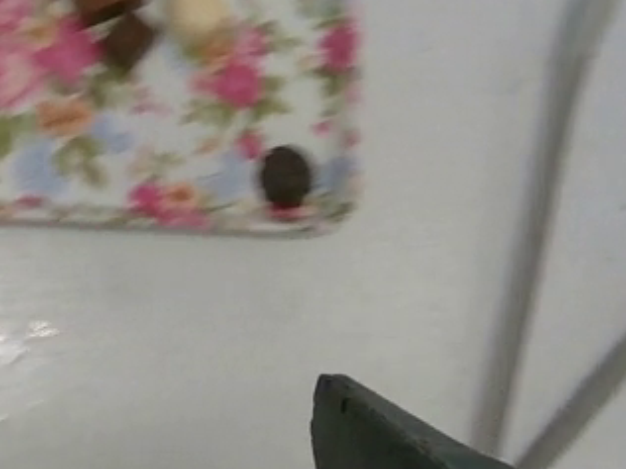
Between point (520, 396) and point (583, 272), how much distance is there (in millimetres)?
73

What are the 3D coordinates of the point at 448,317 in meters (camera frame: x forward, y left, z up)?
(0.436, -0.062, -0.041)

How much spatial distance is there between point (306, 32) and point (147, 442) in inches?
8.26

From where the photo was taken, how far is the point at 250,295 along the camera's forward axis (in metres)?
0.40

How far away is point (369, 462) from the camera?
0.12 metres

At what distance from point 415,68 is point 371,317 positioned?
128 mm

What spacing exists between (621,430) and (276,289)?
0.19 meters

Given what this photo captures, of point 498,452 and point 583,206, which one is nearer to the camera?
point 498,452

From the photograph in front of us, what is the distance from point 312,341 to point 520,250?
11.8 centimetres

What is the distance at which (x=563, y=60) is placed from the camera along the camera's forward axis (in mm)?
487

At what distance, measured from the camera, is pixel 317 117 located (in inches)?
16.79

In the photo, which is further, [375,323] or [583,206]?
[583,206]

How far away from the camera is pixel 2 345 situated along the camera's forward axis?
0.35 m

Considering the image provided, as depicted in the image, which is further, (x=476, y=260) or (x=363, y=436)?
(x=476, y=260)

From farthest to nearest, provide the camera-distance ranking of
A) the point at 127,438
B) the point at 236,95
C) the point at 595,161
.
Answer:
the point at 595,161 → the point at 236,95 → the point at 127,438

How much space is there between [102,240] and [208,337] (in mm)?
66

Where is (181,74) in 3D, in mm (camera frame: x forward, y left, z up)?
(404, 62, 75)

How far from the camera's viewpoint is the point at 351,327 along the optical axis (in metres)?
0.42

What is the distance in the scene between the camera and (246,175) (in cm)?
40.7

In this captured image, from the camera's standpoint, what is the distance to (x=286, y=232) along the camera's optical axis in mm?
408

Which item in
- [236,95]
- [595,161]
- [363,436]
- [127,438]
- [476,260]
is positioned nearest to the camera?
[363,436]

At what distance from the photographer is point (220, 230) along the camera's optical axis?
39.2cm

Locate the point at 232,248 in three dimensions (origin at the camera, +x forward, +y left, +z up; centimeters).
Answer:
(40.2, 3.8, -0.7)
